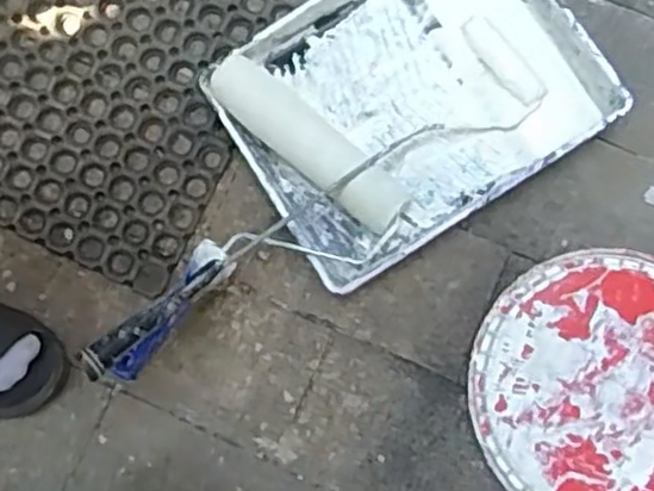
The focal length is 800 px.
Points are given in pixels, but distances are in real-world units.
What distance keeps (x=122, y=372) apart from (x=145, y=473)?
0.114 meters

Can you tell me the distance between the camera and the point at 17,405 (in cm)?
82.3

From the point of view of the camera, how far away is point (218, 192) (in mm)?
864

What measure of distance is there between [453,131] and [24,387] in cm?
51.8

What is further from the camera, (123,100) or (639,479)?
(123,100)

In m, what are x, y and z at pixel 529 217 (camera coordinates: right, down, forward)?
(0.217, -0.030, 0.854)

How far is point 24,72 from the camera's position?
89.0 centimetres

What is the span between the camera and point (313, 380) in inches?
32.72

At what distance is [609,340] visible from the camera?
0.814 meters

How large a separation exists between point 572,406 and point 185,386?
0.395m

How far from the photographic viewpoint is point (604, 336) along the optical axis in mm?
814

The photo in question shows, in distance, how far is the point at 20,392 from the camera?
32.21 inches

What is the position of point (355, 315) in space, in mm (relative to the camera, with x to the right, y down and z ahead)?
(30, 73, 842)

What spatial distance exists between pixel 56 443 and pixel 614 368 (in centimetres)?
57.9

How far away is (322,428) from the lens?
2.702 feet

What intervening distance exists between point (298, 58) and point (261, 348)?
31.4cm

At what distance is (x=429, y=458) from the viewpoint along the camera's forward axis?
2.681ft

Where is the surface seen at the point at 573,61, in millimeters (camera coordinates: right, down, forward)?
(264, -197, 850)

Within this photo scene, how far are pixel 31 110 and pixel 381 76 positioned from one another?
0.388 m
